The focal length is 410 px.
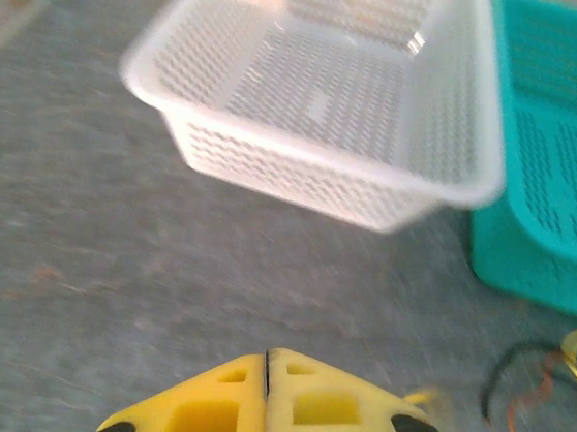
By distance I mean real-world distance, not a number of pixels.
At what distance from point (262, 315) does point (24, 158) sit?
9.50 inches

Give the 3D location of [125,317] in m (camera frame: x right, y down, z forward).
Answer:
(-0.113, 0.071, 0.275)

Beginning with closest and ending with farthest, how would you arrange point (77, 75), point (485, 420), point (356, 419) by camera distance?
1. point (356, 419)
2. point (485, 420)
3. point (77, 75)

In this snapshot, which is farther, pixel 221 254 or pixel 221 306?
pixel 221 254

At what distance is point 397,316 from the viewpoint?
1.041ft

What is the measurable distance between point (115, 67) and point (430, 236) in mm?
357

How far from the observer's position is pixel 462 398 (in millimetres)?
291

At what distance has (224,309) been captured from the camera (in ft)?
0.962

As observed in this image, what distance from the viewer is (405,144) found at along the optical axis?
0.418 m

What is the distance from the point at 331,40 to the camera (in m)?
0.510

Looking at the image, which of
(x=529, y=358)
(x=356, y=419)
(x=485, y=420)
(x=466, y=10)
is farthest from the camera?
(x=466, y=10)

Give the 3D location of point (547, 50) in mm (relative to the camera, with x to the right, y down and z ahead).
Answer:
(293, -188, 473)

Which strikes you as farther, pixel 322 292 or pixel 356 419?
pixel 322 292

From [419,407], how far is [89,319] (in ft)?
0.769

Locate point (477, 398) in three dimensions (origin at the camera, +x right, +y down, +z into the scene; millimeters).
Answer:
(134, 130, 293)

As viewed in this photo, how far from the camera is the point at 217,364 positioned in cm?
27.1

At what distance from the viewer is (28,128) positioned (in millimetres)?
352

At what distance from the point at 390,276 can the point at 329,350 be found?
85 mm

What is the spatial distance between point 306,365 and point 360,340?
9.13 inches

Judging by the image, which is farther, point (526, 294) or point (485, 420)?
point (526, 294)

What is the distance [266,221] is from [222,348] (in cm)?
11.3

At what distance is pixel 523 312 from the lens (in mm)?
342

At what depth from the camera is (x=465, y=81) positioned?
1.191ft
